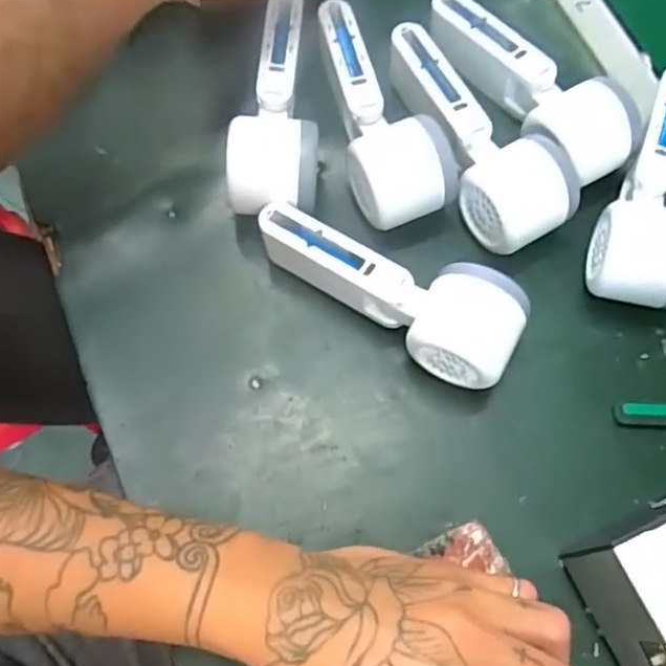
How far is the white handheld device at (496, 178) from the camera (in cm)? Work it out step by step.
Edge pixels: (409, 22), (526, 246)
Real size: about 16.5 cm
Size in pixels = sqrt((526 - 409)^2 + (246 - 22)^2) = 253 px
Focal length: about 680 px
Depth = focal length * real size / size in pixels = 680 * 16.5 / 253 = 44.3 cm
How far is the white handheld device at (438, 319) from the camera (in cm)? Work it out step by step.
Edge pixels: (257, 218), (516, 347)
Real size: about 17.2 cm
Size in pixels = sqrt((516 - 257)^2 + (347 - 218)^2) = 289 px
Depth = focal length * real size / size in pixels = 680 * 17.2 / 289 = 40.5 cm
